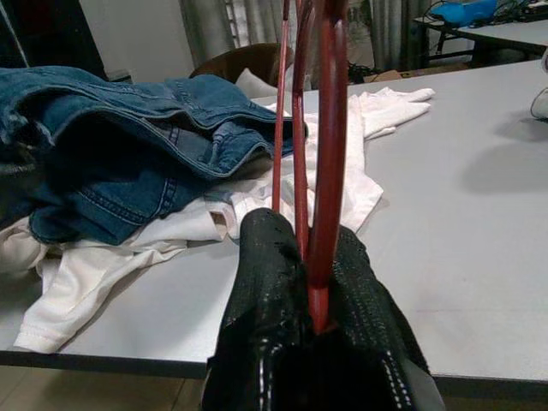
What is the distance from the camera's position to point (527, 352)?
0.581 feet

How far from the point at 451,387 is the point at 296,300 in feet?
0.54

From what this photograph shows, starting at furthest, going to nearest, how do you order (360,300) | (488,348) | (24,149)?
(24,149) > (488,348) > (360,300)

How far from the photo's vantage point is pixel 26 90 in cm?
23.8

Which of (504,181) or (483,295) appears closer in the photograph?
(483,295)

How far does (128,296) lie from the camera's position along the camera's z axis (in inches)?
10.42

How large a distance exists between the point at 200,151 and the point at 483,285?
0.26 m

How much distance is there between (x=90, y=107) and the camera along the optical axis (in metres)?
0.25

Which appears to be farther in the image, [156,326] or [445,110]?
[445,110]

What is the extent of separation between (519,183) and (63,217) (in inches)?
15.80

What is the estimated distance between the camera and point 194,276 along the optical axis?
0.893 feet

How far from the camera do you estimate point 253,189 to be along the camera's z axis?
0.33 metres

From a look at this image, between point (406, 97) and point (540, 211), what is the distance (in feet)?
1.22

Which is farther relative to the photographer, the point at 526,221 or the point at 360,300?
the point at 526,221

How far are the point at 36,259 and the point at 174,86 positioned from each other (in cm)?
23.9

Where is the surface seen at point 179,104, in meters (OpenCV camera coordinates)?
(-0.097, -0.102, 0.354)

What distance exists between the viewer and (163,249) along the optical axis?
297mm

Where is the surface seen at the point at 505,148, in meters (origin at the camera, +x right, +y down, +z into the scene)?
(0.258, -0.061, 0.381)

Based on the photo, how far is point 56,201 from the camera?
274 mm

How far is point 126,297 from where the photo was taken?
26.4cm

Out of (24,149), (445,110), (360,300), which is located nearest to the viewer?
(360,300)

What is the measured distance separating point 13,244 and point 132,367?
16.7cm

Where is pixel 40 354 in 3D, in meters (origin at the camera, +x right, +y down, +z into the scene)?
(-0.156, 0.102, 0.231)
